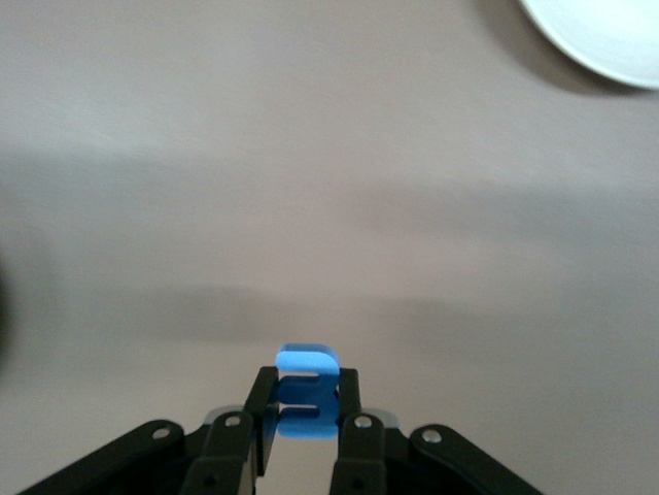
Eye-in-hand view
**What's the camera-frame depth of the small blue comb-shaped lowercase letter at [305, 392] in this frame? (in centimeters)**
14.6 centimeters.

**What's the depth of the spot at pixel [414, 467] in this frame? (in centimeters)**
10.6 centimeters.

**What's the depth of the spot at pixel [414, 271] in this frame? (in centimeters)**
25.4 centimeters.

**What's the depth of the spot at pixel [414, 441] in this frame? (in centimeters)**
10.9 centimeters.

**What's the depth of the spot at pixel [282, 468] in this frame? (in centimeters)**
28.1 centimeters.

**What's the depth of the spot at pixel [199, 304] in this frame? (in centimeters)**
25.7 centimeters.

